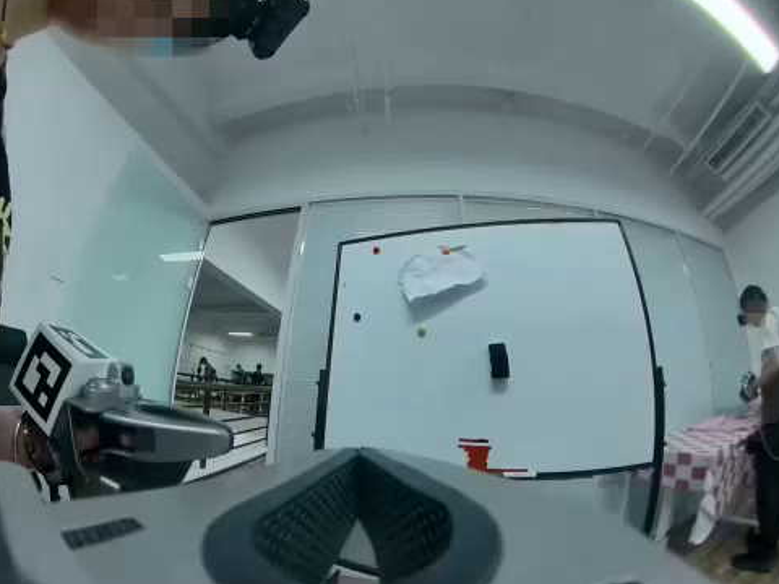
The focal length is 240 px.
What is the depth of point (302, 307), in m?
1.471
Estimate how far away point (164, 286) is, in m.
1.460
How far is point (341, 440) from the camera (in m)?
0.809
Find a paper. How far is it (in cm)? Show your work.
Pixel: (432, 273)
Edge pixels: (399, 283), (475, 260)
Size in pixels = sqrt((475 - 399)**2 + (283 - 260)**2) = 79 px
Real size ~ 29.9 cm
Depth = focal length * real size / size in pixels = 240 * 29.9 / 79 = 90.8 cm
